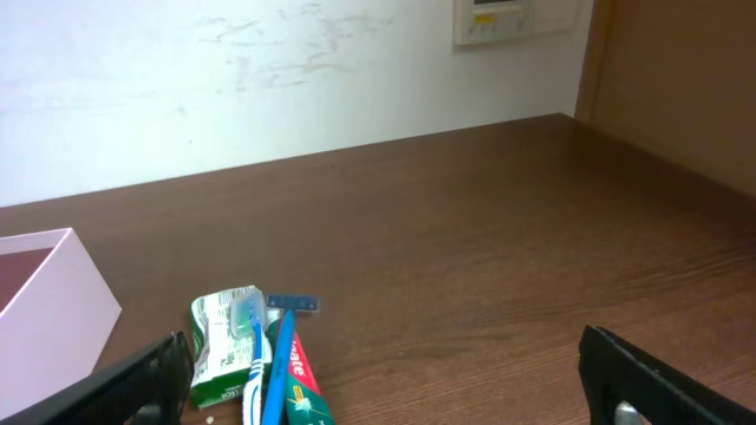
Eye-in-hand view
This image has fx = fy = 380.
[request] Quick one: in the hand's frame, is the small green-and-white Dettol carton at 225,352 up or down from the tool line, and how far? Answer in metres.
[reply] You'd move 0.130 m down.
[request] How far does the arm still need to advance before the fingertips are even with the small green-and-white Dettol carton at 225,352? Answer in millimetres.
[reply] About 130 mm.
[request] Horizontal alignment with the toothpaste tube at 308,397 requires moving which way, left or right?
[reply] Left.
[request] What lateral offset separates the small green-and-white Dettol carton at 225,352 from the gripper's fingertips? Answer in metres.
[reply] Close to 0.106 m left.
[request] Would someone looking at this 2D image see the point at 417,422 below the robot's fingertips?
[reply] Yes.
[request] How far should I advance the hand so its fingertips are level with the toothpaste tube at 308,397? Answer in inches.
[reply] 4.1 in or so.
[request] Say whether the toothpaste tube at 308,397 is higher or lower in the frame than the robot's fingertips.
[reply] In the frame, the toothpaste tube at 308,397 appears lower than the robot's fingertips.
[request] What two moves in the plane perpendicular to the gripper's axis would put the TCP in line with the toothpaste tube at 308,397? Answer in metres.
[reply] It's 0.044 m left and 0.143 m down.
